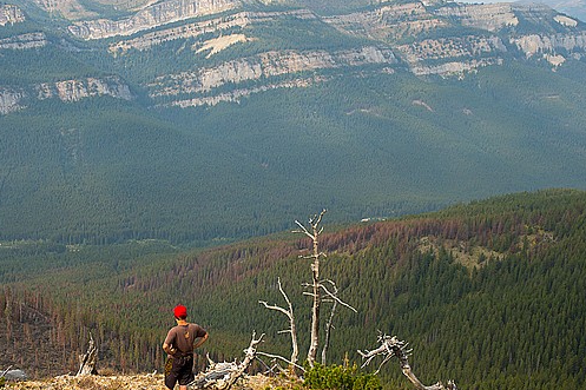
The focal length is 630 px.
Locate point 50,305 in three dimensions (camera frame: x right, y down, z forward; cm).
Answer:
(-2848, 1293, 7032)

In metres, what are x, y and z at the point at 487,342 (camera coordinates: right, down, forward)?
(22.33, 17.54, 82.37)

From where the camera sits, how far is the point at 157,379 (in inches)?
953

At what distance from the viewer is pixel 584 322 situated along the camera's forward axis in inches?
3272

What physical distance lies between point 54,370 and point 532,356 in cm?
5380

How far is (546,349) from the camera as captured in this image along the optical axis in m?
79.5

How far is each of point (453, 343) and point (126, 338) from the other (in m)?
40.3

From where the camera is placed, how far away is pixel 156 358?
220ft

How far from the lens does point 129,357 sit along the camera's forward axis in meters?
63.1

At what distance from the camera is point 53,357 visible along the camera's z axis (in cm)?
5625

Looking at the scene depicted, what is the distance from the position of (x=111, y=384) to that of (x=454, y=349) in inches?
2614

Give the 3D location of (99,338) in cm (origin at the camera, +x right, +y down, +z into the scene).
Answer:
(-1994, 1462, 6247)

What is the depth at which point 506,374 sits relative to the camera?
7561cm

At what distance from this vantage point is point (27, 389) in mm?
20922

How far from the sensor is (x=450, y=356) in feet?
266

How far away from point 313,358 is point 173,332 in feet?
29.7
